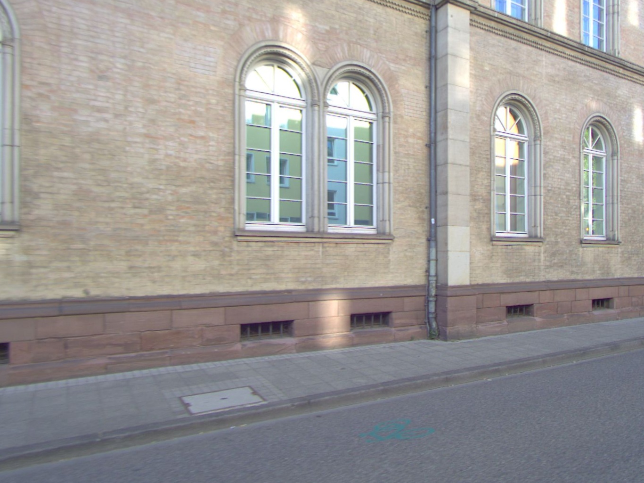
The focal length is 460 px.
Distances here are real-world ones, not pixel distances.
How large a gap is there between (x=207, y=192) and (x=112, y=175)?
118 cm

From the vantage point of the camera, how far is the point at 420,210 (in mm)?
8424

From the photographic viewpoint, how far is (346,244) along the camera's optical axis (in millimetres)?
7719

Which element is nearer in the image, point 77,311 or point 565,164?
point 77,311

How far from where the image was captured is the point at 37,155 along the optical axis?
5725mm

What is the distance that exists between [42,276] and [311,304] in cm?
356

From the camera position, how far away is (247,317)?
23.2 feet

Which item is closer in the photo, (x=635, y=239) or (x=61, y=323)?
(x=61, y=323)

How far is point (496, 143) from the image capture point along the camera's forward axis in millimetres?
9852

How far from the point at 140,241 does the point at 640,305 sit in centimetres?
1159

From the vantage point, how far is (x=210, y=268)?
6681mm

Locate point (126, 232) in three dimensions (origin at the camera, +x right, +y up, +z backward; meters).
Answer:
(-2.52, 0.11, -6.18)

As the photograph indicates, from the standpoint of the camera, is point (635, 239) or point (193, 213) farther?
point (635, 239)

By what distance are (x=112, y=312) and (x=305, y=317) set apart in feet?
8.87

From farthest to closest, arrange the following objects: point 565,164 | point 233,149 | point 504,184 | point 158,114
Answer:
point 565,164
point 504,184
point 233,149
point 158,114

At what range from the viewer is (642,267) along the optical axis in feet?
37.6

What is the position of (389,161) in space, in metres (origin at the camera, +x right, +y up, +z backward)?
(1.20, 1.35, -8.17)

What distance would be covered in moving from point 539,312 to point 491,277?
1.50 metres

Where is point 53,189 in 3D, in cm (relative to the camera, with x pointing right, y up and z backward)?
(-321, 60, -581)

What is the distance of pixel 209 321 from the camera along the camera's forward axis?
6554mm

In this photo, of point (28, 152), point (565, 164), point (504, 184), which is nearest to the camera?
point (28, 152)

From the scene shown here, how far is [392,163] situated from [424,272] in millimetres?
1993

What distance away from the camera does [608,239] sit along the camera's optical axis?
10697 millimetres
